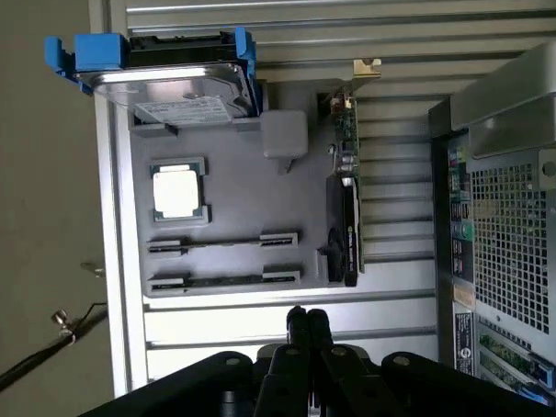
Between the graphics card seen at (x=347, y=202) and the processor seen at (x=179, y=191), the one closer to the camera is the graphics card.
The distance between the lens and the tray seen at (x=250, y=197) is 0.357 m.
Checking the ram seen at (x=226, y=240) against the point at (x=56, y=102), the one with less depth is the ram seen at (x=226, y=240).
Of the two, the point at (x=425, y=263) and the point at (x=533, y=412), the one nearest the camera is the point at (x=533, y=412).
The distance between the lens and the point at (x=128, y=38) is 0.364 m.
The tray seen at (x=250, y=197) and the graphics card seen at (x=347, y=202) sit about 0.109 m from each other.
